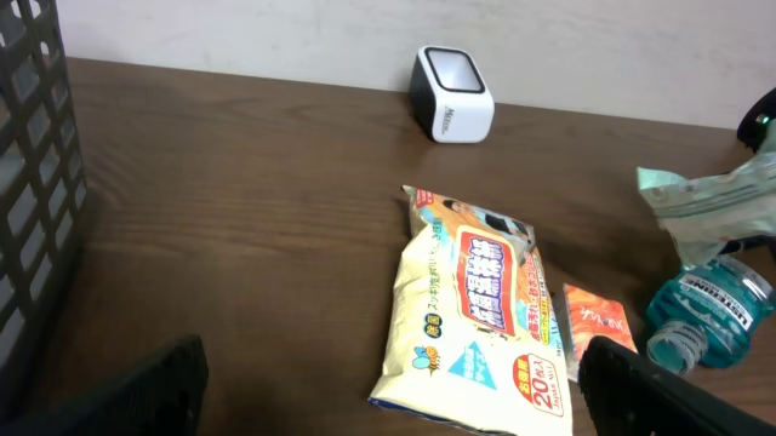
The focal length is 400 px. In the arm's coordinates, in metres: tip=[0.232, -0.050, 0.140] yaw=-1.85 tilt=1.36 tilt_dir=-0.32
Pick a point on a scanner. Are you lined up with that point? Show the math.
Scanner: pixel (451, 93)
Going straight down, the gripper lands: below the image
Gap right in the image: about 0.090 m
Gap up in the image: about 0.418 m
Image right, in the arm's axes = (cos(yaw), sin(yaw)) = (cos(-1.85), sin(-1.85)) = (-0.276, -0.961)
Image up, in the arm's axes = (-sin(yaw), cos(yaw)) = (0.961, -0.276)
Move = gap right * image right + gap up * image up = 0.090 * (-0.276, -0.961) + 0.418 * (0.961, -0.276) = (0.377, -0.202) m
Goal = tip + move = (0.232, -0.050) + (0.377, -0.202) = (0.609, -0.252) m
Distance to move = sqrt(0.377^2 + (-0.202)^2) = 0.428 m
Lined up (within 0.02 m)? 0.428 >= 0.02, so no
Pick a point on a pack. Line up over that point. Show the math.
Pack: pixel (715, 196)
Going straight down, the gripper lands: below the image
Gap right in the image: about 0.211 m
Gap up in the image: about 0.149 m
Image right, in the arm's axes = (cos(yaw), sin(yaw)) = (cos(-1.85), sin(-1.85)) = (-0.276, -0.961)
Image up, in the arm's axes = (-sin(yaw), cos(yaw)) = (0.961, -0.276)
Move = gap right * image right + gap up * image up = 0.211 * (-0.276, -0.961) + 0.149 * (0.961, -0.276) = (0.085, -0.244) m
Goal = tip + move = (0.232, -0.050) + (0.085, -0.244) = (0.317, -0.294) m
Distance to move = sqrt(0.085^2 + (-0.244)^2) = 0.258 m
Lined up already (within 0.02 m)? 0.258 >= 0.02, so no
